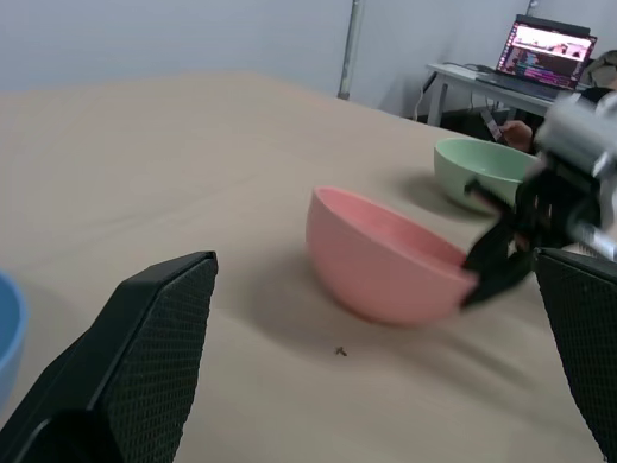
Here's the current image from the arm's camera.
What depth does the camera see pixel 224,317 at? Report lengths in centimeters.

29.4cm

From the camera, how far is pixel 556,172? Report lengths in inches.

10.8in

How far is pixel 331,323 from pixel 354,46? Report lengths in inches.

45.9in

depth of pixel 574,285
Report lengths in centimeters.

8.3cm

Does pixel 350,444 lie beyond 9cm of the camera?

yep

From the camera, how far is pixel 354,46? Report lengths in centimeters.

130.4cm

